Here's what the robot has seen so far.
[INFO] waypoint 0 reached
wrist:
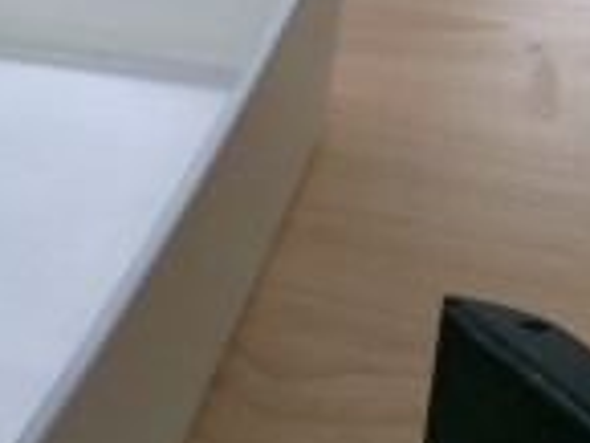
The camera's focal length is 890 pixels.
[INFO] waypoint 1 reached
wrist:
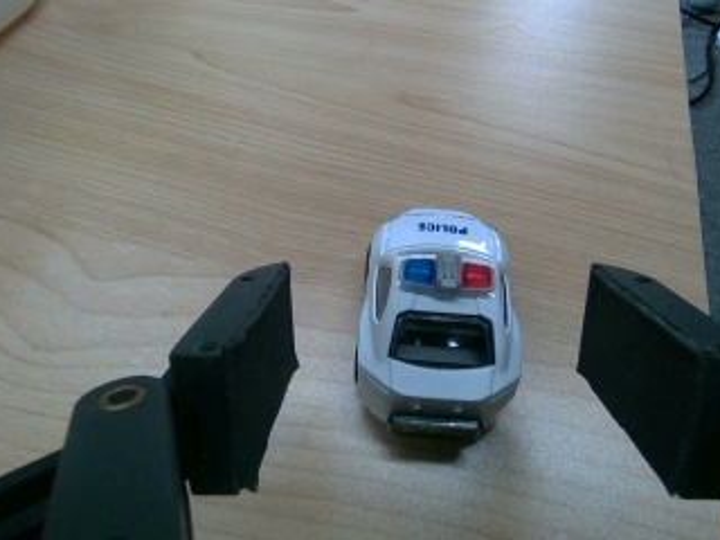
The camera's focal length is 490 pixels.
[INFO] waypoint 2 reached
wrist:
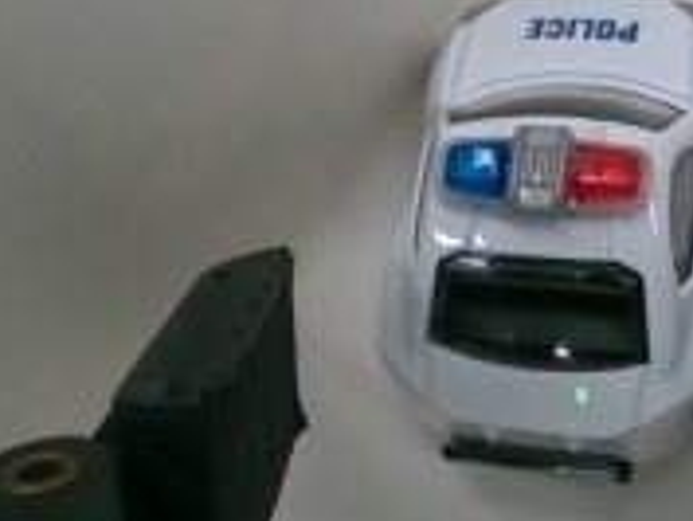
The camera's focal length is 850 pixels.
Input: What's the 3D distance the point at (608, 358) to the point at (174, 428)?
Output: roughly 4cm
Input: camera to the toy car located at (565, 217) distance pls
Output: roughly 8cm
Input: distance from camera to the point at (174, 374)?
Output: roughly 8cm
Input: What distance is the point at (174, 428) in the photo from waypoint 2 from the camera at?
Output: roughly 7cm
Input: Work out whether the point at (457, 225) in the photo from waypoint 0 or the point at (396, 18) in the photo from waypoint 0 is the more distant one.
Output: the point at (396, 18) in the photo from waypoint 0
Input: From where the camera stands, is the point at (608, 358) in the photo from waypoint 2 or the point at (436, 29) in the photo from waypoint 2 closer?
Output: the point at (608, 358) in the photo from waypoint 2
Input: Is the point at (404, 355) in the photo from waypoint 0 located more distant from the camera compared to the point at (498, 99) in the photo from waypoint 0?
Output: no
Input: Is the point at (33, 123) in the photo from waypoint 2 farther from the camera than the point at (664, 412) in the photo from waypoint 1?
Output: yes
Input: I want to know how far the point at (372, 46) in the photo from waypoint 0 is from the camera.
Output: roughly 32cm
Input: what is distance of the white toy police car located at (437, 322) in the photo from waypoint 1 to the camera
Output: roughly 11cm
